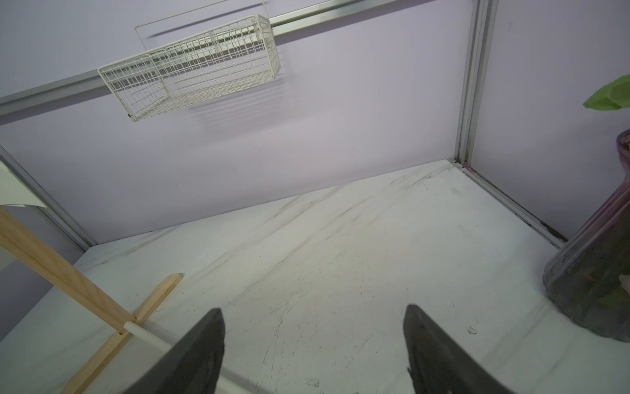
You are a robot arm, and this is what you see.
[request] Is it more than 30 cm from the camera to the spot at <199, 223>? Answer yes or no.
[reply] Yes
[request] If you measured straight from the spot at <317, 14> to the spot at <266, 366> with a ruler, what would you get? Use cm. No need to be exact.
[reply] About 60 cm
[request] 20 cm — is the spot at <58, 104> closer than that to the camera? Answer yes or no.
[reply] No
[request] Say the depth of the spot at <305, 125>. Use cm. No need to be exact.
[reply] About 58 cm
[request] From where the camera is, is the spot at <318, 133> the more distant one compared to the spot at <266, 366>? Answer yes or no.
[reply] Yes
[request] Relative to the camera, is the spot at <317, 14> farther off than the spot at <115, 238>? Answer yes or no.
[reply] No
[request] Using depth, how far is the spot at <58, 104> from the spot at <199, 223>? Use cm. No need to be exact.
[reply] About 40 cm
